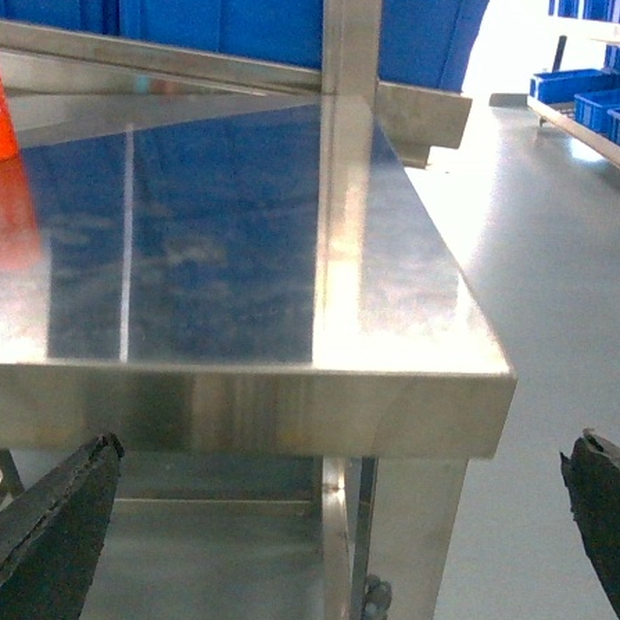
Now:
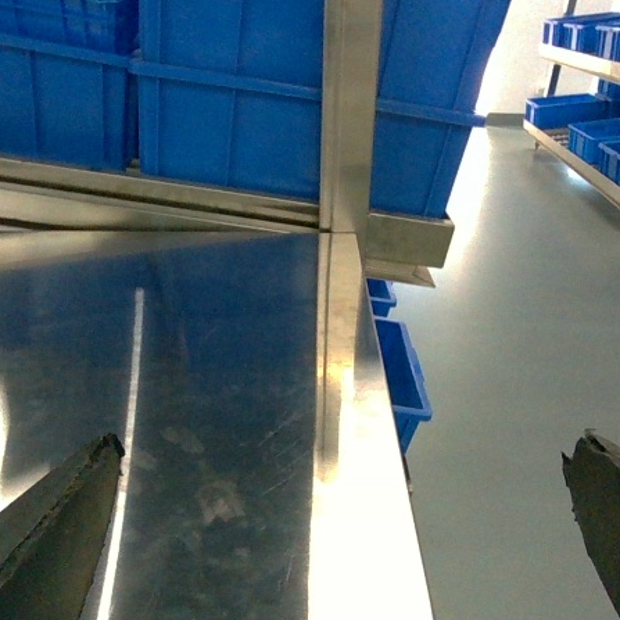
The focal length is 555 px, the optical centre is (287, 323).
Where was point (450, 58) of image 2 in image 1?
out of view
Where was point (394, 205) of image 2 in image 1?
[405, 77]
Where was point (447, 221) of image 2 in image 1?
[463, 94]
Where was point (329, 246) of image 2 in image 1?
[333, 105]
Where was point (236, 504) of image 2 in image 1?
[216, 249]
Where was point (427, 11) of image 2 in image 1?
out of view
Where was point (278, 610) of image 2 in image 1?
[270, 327]
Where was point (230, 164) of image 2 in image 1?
[222, 27]
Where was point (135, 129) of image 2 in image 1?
out of view
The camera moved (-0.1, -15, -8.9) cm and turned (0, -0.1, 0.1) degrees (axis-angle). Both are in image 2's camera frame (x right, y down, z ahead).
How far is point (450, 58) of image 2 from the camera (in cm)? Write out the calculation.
Match in image 1: out of view, so can't triangulate
Depth: about 70.8 cm
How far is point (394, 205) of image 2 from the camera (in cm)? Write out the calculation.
Match in image 1: (405, 77)
Lens distortion: small
With the camera's turn undone = (405, 77) rotated by (0, 0.1, -0.1) degrees = (406, 77)
Disparity in y = 77 - 205 = -128 px
Pixels from centre = 77 - 323 = -246 px
Depth = (focal length * move down - pixels from centre * move ahead) / disparity = (555 * (-15) - (-246) * (-8.9)) / (-128) = (-8325 - 2189.4) / (-128) = -10514.4 / (-128) = 82.1 cm
